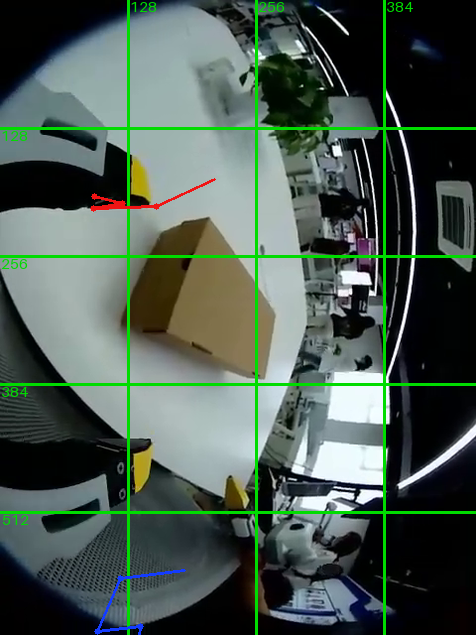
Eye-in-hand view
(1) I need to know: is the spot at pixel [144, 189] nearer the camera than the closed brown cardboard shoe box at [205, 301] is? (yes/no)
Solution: yes
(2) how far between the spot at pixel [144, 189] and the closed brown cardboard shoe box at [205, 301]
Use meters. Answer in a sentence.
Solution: Going straight from the spot at pixel [144, 189] to the closed brown cardboard shoe box at [205, 301] covers 0.17m.
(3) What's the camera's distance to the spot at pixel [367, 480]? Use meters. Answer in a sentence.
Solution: From where the picture was taken, the spot at pixel [367, 480] is about 3.14m away.
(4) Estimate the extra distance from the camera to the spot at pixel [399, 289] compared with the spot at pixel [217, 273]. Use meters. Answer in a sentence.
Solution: Depth-wise, the spot at pixel [399, 289] exceeds the spot at pixel [217, 273] by 4.38m.
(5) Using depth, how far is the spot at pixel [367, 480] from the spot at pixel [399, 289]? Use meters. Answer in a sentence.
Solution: In the real scene, the spot at pixel [367, 480] and the spot at pixel [399, 289] are separated by 5.11m, point to point.
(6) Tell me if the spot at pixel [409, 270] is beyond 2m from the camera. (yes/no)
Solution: yes
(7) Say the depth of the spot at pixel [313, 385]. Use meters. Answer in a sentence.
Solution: In camera coordinates, the spot at pixel [313, 385] has a depth of 4.68m.
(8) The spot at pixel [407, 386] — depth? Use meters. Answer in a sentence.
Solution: The camera sees the spot at pixel [407, 386] at a depth of 3.83m.
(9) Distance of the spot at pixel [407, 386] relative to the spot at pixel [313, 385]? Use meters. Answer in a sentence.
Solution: A straight line from the spot at pixel [313, 385] to the spot at pixel [407, 386] would be 2.55m long.
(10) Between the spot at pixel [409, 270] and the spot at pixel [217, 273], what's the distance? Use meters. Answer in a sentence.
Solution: distance from the spot at pixel [409, 270] to the spot at pixel [217, 273] is roughly 5.90m
